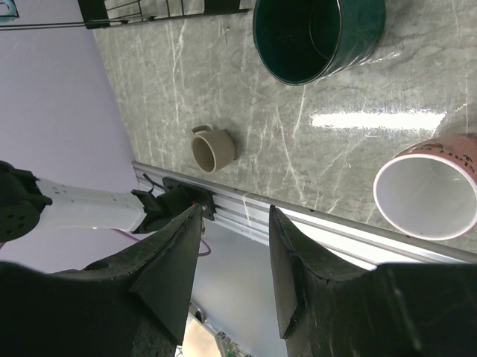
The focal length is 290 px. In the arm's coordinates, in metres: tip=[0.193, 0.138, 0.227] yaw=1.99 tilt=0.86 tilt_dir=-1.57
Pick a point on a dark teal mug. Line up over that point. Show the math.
Dark teal mug: pixel (308, 40)
Going straight down, the gripper lands at: (409, 112)
Offset right in the image ≈ -0.110 m
Offset up in the image ≈ 0.053 m
Image right, in the arm's axes = (cos(yaw), sin(yaw)) = (cos(1.99), sin(1.99)) = (-0.407, 0.913)
Image up, in the arm's axes = (-sin(yaw), cos(yaw)) = (-0.913, -0.407)
Move = offset right × image right + offset up × image up = -0.110 × (-0.407, 0.913) + 0.053 × (-0.913, -0.407) = (-0.004, -0.122) m
New position = tip + move = (0.193, 0.138) + (-0.004, -0.122) = (0.189, 0.016) m
Distance to move = √((-0.004)² + (-0.122)²) = 0.122 m
Lined up to begin with (within 0.02 m)? 0.122 ≥ 0.02, so no
